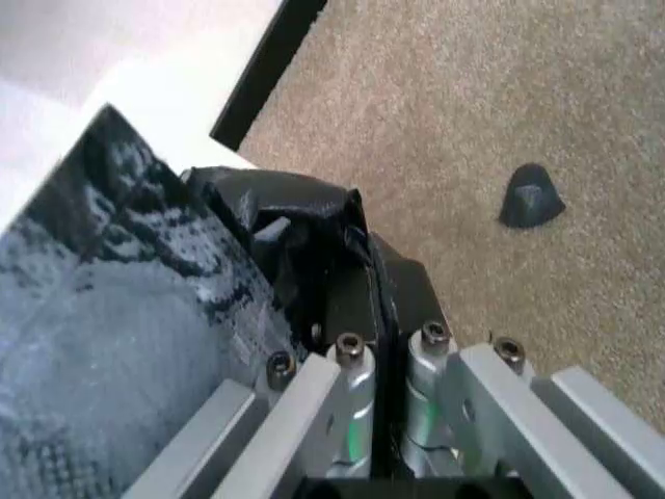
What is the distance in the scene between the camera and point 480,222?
1.002ft

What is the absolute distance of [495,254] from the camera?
29.4 cm

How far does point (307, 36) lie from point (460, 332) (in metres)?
0.386

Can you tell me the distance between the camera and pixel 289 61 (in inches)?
20.37

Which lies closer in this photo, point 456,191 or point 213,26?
point 456,191

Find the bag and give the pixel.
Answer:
[136,300]

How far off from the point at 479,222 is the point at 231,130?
1.347 feet

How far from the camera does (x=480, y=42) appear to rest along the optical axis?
0.328 metres

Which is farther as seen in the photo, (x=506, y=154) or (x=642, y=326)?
(x=506, y=154)

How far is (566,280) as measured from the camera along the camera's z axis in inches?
10.13

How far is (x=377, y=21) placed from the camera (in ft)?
1.370

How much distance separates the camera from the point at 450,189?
32.9cm

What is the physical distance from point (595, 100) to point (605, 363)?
15.1 cm

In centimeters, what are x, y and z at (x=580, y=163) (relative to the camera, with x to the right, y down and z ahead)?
(19.8, -5.2, 26.2)

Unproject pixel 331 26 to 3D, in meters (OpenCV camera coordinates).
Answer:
(0.005, -0.238, 0.470)

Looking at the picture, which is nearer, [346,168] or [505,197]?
[505,197]

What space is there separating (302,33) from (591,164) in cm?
39.2

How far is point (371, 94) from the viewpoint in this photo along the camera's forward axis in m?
0.409
